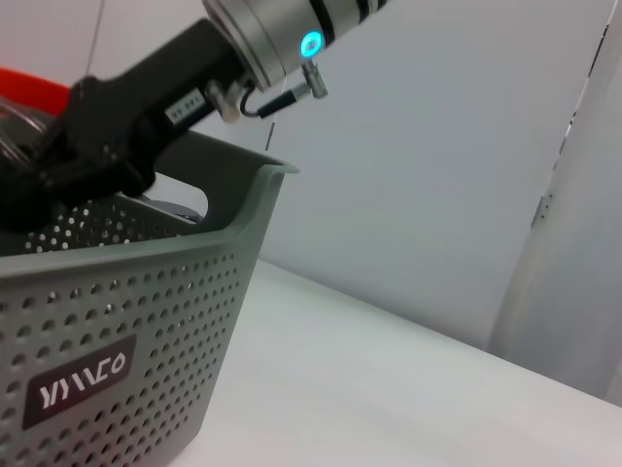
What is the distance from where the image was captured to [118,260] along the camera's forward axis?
216 mm

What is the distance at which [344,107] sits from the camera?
2.746 ft

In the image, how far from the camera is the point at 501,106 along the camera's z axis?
78.2 cm

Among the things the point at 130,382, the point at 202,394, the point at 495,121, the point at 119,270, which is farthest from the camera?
the point at 495,121

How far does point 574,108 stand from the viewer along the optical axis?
0.764 meters

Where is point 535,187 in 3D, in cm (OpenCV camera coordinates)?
(30.3, -6.6, 78.3)

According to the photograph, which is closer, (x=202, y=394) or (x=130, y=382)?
(x=130, y=382)

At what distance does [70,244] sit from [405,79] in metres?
0.527

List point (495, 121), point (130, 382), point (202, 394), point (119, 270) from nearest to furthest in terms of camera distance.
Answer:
point (119, 270)
point (130, 382)
point (202, 394)
point (495, 121)

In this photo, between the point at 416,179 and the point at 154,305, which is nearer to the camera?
the point at 154,305

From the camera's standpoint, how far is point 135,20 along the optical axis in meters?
0.610

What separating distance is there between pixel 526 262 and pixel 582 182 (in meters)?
0.127

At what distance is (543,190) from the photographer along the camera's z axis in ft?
2.567

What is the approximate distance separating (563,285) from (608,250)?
2.93 inches

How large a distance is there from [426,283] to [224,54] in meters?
0.578

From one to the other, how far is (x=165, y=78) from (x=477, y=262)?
0.590 meters

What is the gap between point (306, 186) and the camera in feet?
2.833

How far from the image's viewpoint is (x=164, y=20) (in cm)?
60.4

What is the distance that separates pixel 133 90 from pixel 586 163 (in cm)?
65.1

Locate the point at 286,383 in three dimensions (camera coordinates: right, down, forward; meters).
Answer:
(-0.016, 0.126, 0.511)

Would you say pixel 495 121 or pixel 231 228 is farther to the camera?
pixel 495 121

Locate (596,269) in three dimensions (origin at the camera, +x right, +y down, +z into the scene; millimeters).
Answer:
(394, 44, 810)

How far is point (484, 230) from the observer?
804 mm
